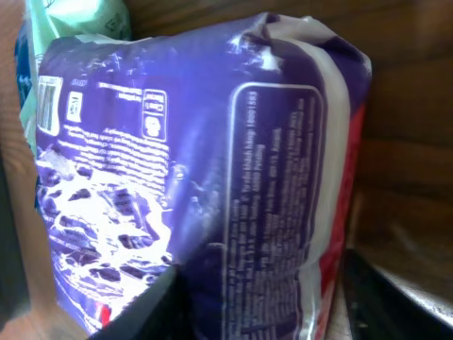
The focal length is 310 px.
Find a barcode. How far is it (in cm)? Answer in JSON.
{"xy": [49, 83], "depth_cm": 10.5}
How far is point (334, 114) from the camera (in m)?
0.069
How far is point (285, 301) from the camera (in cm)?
6.4
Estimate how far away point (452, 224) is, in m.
0.083
